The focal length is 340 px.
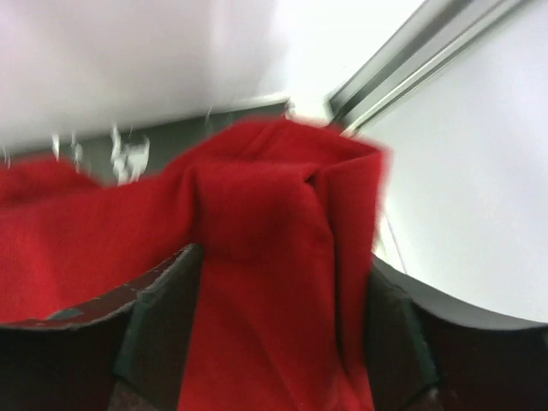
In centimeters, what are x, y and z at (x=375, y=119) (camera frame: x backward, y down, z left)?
(-26.6, -7.1, -7.8)

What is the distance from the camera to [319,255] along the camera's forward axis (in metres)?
0.122

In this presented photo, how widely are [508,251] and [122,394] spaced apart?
0.212m

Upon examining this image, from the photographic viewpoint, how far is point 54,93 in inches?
6.20

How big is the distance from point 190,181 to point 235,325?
0.210 feet

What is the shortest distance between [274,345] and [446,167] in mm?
166

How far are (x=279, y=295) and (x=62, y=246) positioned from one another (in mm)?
97

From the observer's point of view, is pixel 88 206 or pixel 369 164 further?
pixel 88 206

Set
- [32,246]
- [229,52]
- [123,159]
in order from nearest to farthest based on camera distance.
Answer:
[32,246], [229,52], [123,159]

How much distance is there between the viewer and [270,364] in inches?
5.15

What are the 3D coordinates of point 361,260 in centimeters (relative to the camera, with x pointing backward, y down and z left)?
(-11.8, 1.8, -3.0)

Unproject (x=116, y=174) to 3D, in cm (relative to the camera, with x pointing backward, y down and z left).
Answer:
(-20.6, -2.2, 9.9)

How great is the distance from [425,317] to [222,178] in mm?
93

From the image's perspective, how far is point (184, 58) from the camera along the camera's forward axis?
16.5cm

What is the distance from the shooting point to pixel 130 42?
141 mm

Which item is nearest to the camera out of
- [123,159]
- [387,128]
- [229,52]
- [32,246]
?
[32,246]

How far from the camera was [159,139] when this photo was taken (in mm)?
215

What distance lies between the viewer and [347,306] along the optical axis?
4.68 inches

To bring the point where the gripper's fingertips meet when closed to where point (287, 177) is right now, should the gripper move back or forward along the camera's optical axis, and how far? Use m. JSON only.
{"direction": "back", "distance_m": 0.020}

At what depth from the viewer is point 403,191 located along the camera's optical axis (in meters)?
0.262

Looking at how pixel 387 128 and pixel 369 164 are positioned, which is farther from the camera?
pixel 387 128

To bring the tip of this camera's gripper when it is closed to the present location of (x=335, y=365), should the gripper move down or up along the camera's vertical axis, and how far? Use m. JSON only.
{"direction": "down", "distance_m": 0.036}

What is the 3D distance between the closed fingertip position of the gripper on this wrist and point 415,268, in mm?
166

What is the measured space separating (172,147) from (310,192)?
0.126m

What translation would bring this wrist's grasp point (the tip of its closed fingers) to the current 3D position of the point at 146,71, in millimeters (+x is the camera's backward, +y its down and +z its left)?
(-16, -88, 63)

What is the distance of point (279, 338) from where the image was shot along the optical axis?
12.9cm

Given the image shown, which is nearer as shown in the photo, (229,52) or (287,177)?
(287,177)
